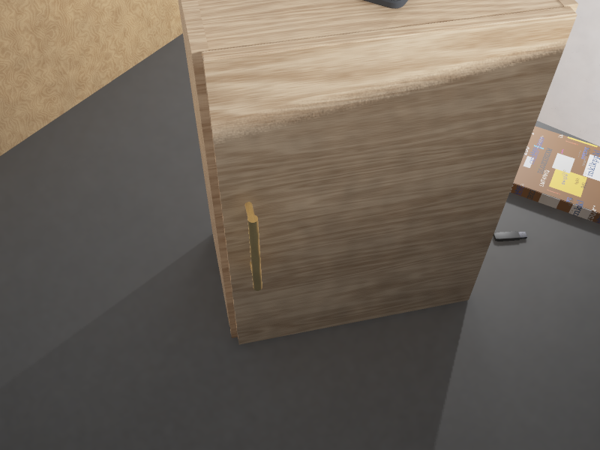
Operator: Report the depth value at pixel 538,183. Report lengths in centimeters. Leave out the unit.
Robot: 110.6
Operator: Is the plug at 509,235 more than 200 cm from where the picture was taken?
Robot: No
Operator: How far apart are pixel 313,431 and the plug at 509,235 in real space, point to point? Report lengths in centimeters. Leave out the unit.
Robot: 46.3
